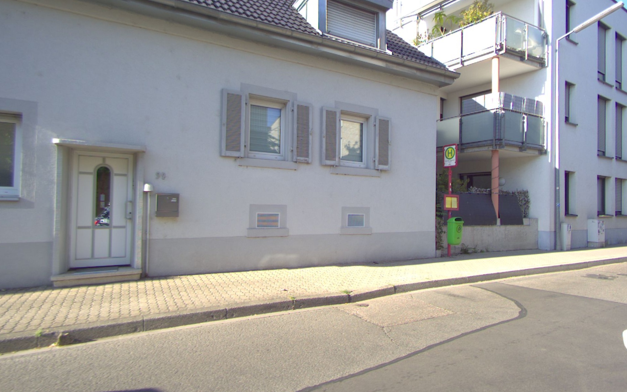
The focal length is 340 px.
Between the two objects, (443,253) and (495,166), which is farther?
(495,166)

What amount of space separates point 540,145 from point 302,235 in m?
9.52

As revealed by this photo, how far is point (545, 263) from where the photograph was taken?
858 cm

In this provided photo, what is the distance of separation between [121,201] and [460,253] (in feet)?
25.3

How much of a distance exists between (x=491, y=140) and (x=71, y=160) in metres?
11.1

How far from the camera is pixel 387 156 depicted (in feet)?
28.2

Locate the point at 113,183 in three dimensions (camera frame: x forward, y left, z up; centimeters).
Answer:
(598, 354, 21)

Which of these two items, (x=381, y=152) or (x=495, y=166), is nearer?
(x=381, y=152)

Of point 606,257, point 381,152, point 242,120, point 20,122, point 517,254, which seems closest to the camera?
point 20,122

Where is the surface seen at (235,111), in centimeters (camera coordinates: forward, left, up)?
(664, 153, 159)

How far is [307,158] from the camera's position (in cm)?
749

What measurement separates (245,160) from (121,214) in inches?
95.7

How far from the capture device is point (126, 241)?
6.07 m

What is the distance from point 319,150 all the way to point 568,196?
35.7 ft

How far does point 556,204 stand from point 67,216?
14.3 metres

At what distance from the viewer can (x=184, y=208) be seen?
6.27 metres

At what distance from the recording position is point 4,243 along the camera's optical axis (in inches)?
200

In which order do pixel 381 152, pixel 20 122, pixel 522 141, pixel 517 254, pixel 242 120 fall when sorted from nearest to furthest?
1. pixel 20 122
2. pixel 242 120
3. pixel 381 152
4. pixel 517 254
5. pixel 522 141

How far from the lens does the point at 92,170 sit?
5.81 metres

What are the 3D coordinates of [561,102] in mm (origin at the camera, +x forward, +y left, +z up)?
(12761, -9264, 3356)

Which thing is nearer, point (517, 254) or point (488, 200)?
point (517, 254)

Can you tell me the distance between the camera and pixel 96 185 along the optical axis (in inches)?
231

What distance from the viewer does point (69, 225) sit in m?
5.67
